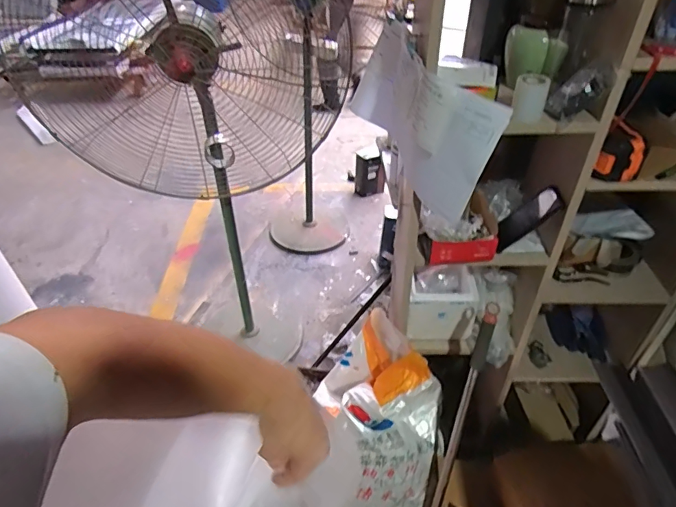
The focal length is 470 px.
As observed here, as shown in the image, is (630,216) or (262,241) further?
(262,241)

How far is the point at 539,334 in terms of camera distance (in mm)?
1348

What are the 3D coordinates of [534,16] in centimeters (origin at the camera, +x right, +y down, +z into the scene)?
(34.5, -41.5, 82.2)

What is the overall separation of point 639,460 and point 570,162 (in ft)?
1.740

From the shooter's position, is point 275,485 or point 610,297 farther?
point 610,297

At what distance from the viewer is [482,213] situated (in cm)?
103.7

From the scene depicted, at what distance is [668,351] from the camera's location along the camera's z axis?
3.731ft

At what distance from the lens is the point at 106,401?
315 millimetres

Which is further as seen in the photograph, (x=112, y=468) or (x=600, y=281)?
(x=600, y=281)

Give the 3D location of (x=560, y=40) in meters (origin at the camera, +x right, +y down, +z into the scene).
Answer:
(0.381, -0.364, 0.803)

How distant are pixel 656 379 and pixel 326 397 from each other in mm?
864

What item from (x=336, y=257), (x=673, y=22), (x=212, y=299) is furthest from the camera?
(x=336, y=257)

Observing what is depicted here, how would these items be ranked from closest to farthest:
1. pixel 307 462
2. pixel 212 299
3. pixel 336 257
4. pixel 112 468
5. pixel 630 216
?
1. pixel 112 468
2. pixel 307 462
3. pixel 630 216
4. pixel 212 299
5. pixel 336 257

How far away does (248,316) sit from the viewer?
1.833 m

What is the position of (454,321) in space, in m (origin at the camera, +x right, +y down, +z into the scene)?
(0.286, 0.167, 1.149)

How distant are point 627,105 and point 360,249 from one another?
1721mm

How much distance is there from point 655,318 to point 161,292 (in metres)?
2.150

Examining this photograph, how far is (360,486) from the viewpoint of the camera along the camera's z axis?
3.804 feet

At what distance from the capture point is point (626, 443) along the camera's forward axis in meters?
0.629

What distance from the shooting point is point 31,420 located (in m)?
0.240

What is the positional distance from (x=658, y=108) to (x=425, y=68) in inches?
20.30

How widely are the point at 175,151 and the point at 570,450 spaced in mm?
1252

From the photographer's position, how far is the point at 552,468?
1087 millimetres
